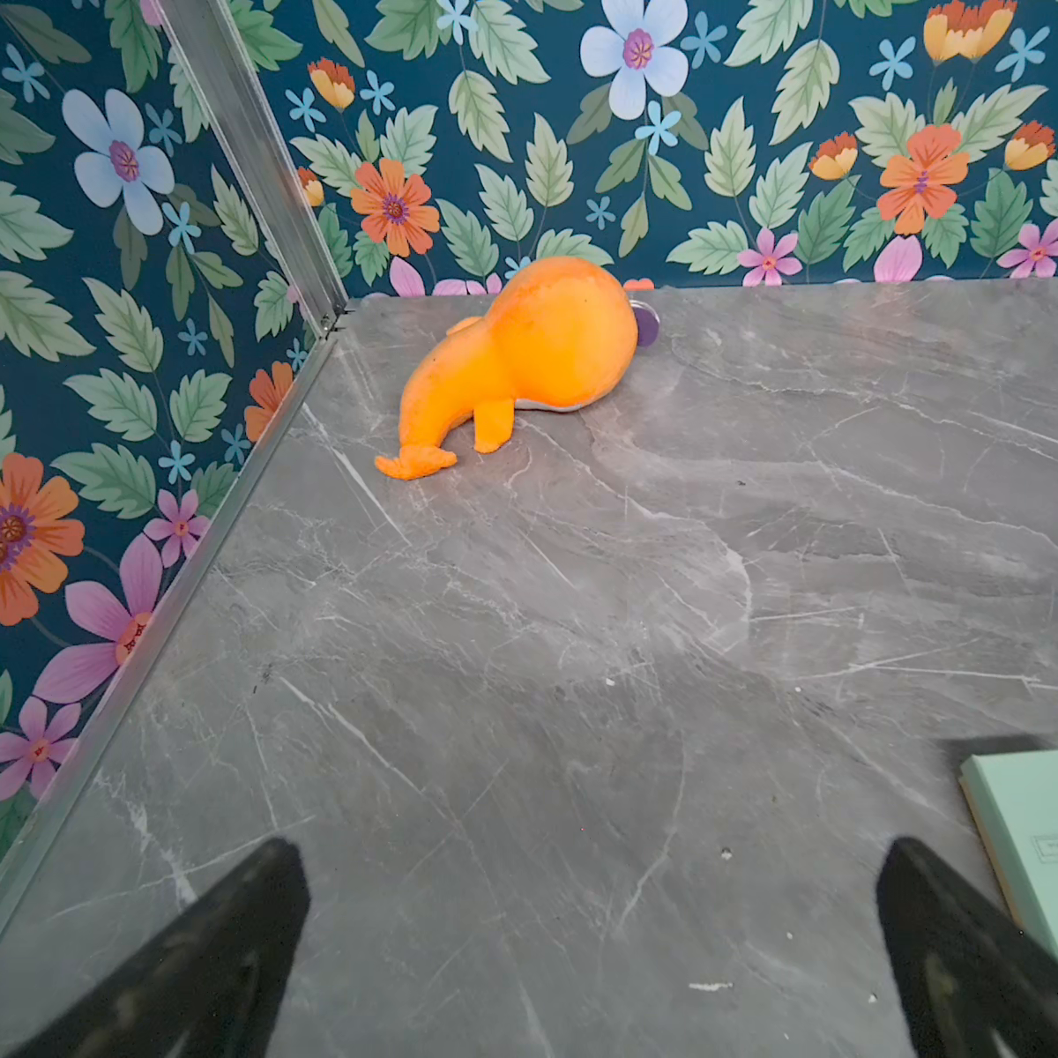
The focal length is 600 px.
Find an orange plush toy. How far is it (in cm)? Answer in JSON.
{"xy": [544, 354], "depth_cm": 43.6}
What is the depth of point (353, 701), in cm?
35.6
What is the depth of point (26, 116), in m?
0.379
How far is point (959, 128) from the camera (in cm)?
48.1
